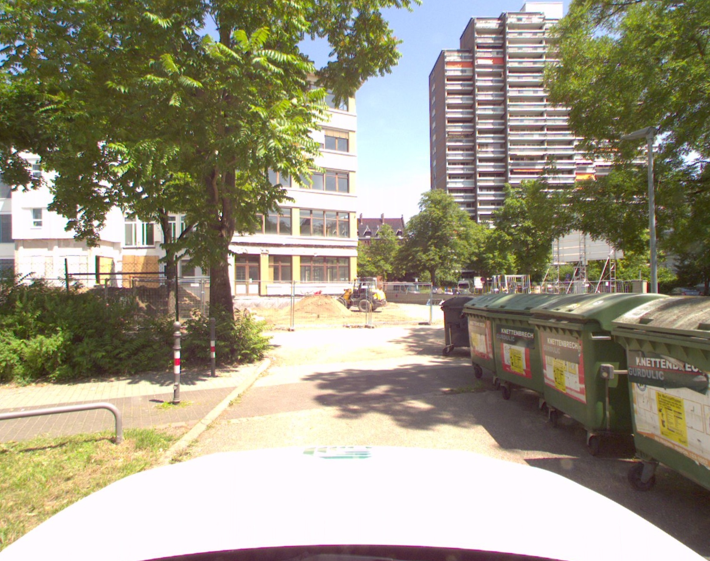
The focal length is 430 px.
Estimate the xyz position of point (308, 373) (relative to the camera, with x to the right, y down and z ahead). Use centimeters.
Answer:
(-91, 175, 816)

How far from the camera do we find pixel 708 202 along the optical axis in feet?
56.3

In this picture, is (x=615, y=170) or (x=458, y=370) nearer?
(x=458, y=370)

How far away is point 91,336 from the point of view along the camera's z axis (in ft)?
24.8

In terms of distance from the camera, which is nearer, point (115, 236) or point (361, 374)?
point (361, 374)

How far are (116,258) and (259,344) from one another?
36.8 meters

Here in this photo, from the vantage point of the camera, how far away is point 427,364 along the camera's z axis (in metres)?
9.07

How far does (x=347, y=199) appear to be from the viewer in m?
40.4

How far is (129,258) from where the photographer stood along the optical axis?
129ft

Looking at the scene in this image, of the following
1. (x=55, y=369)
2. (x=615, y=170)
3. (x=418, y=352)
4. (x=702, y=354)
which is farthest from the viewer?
(x=615, y=170)

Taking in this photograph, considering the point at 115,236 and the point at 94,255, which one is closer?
the point at 94,255

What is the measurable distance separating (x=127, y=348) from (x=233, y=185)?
4184mm

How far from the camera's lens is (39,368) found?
23.0 ft

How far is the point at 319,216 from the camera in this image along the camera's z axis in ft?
150

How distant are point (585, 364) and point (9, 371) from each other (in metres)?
8.33

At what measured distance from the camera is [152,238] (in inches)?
1825

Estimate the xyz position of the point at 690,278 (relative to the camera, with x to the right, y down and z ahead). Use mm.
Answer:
(34825, -195, 46938)

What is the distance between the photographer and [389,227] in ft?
197

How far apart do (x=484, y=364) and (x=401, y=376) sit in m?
1.47

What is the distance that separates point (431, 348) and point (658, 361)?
29.3 feet

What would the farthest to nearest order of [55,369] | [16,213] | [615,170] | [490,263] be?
[490,263] → [16,213] → [615,170] → [55,369]

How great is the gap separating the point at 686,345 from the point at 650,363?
0.45 meters

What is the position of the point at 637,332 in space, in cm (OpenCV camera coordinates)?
(205, 38, 326)
